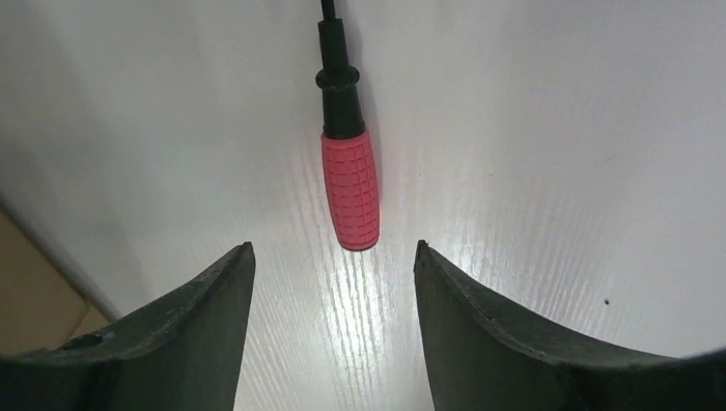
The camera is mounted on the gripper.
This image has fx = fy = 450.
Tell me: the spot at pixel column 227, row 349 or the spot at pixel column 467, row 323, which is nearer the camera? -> The spot at pixel column 467, row 323
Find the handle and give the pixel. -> column 350, row 187
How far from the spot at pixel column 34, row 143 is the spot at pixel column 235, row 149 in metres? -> Around 0.095 m
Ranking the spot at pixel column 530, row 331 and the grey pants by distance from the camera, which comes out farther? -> No grey pants in view
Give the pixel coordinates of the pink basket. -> Not in this picture
